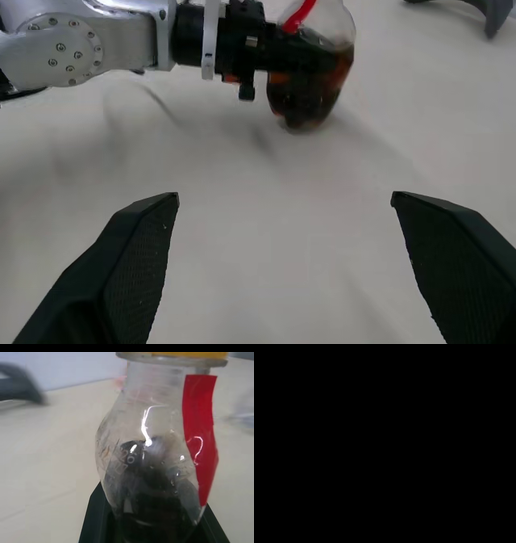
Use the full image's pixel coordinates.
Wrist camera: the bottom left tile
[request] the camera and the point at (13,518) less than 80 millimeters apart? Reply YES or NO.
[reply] NO
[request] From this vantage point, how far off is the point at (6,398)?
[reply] around 35.1 centimeters
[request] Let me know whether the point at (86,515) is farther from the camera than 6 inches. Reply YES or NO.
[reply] NO
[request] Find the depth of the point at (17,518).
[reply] around 15.6 centimeters
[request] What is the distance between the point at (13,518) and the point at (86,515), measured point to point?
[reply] around 14.2 centimeters
